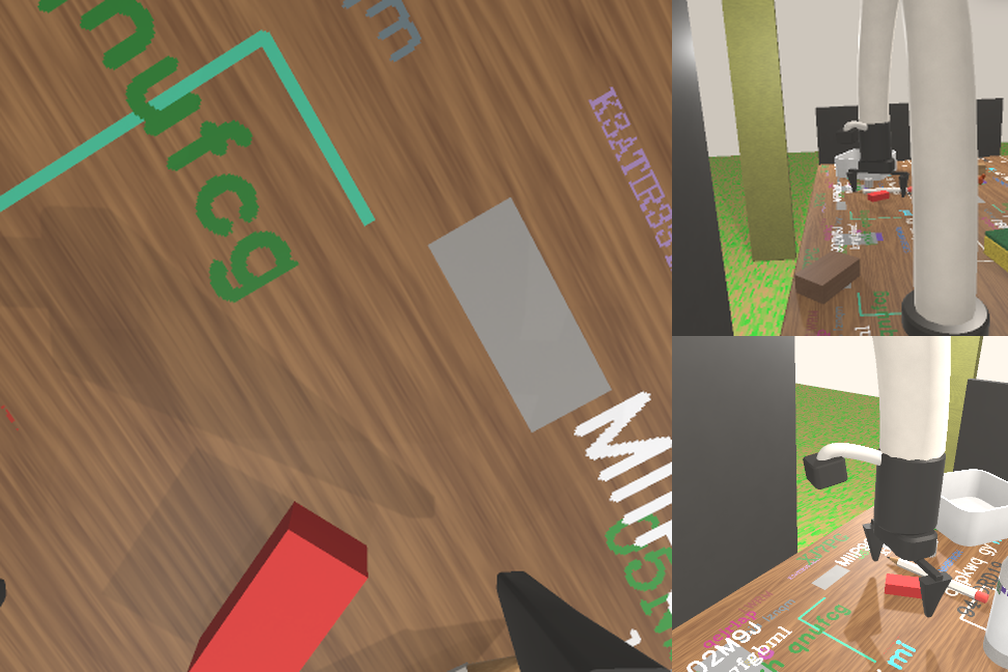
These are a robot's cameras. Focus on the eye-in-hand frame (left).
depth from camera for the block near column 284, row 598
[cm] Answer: 14.0 centimeters.
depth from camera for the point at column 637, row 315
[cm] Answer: 13.9 centimeters.
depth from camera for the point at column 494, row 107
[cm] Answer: 13.2 centimeters.
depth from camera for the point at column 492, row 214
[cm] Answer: 13.6 centimeters.
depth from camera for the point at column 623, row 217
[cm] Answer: 13.6 centimeters.
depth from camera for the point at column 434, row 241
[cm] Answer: 13.8 centimeters.
